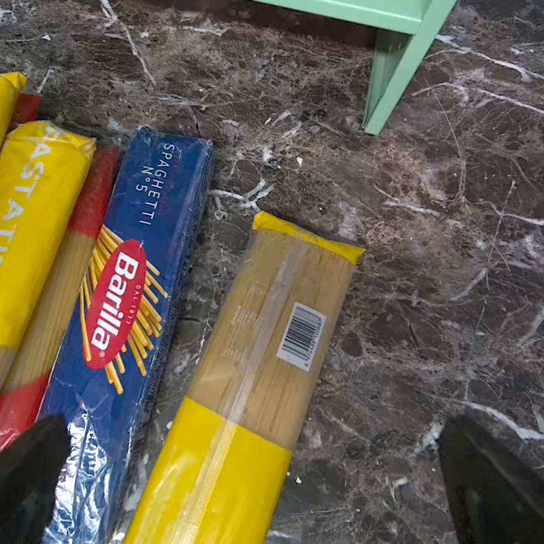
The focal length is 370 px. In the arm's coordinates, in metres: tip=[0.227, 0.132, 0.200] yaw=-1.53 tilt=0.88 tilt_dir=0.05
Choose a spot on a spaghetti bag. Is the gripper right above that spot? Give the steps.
Spaghetti bag: at (214, 487)
Where the gripper would land: (251, 414)
Gap right in the picture ~ -0.023 m
Gap up in the picture ~ -0.038 m
Picture right, in the arm's axes = (cos(yaw), sin(yaw)) = (cos(-1.53), sin(-1.53)) = (0.041, -0.999)
Picture up, in the arm's axes = (-sin(yaw), cos(yaw)) = (0.999, 0.041)
Move = gap right * picture right + gap up * picture up = -0.023 * (0.041, -0.999) + (-0.038) * (0.999, 0.041) = (-0.039, 0.021) m
Target = tip + move = (0.227, 0.132) + (-0.039, 0.021) = (0.188, 0.153) m
Distance to move = sqrt((-0.039)**2 + 0.021**2) = 0.044 m
Lined up (within 0.02 m)? 0.044 >= 0.02, so no
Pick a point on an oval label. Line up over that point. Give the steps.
Oval label: at (121, 284)
Where the gripper would land: (251, 414)
Gap right in the picture ~ -0.088 m
Gap up in the picture ~ 0.077 m
Picture right, in the arm's axes = (cos(yaw), sin(yaw)) = (cos(-1.53), sin(-1.53)) = (0.041, -0.999)
Picture up, in the arm's axes = (-sin(yaw), cos(yaw)) = (0.999, 0.041)
Move = gap right * picture right + gap up * picture up = -0.088 * (0.041, -0.999) + 0.077 * (0.999, 0.041) = (0.073, 0.091) m
Target = tip + move = (0.227, 0.132) + (0.073, 0.091) = (0.300, 0.223) m
Distance to move = sqrt(0.073**2 + 0.091**2) = 0.117 m
Lined up to begin with (within 0.02 m)? 0.117 >= 0.02, so no
